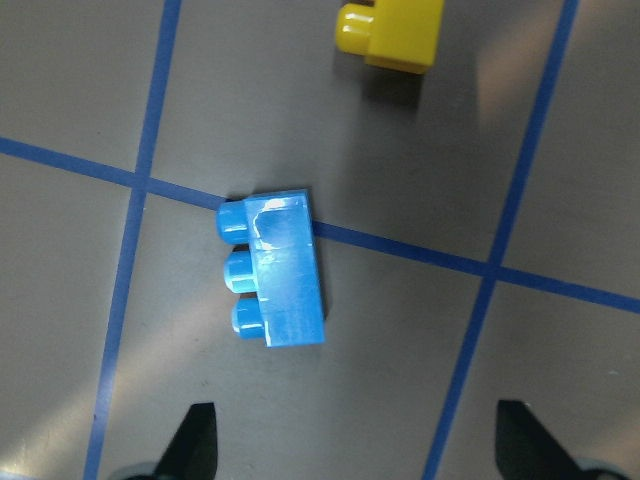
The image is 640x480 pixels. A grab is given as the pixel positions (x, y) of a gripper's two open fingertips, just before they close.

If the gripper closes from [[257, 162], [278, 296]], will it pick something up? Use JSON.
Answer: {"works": false, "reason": "finger_hits_object"}

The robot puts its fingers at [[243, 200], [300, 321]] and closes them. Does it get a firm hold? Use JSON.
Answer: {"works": false, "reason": "too_narrow"}

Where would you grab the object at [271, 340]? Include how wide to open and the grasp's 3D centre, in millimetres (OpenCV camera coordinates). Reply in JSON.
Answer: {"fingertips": [[211, 271], [333, 257]], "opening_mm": 80, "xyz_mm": [-34, 17, 302]}

